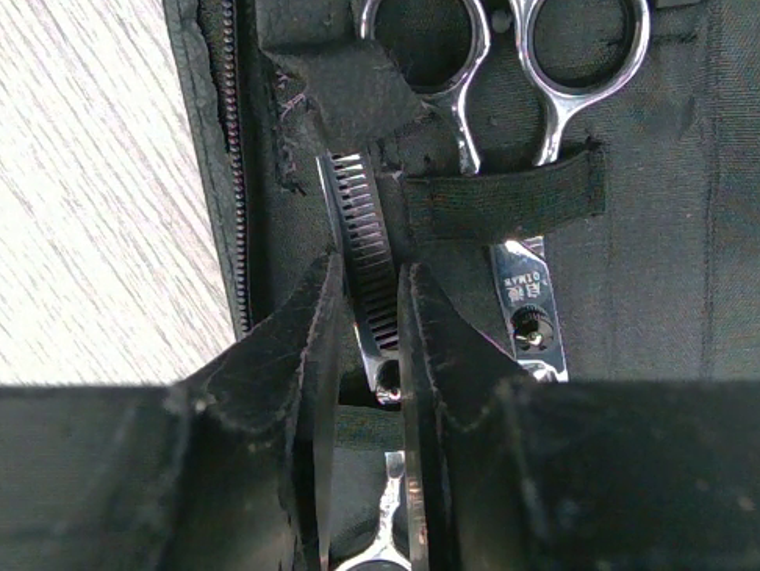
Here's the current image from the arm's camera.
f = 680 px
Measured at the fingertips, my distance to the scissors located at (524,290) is 0.033 m.
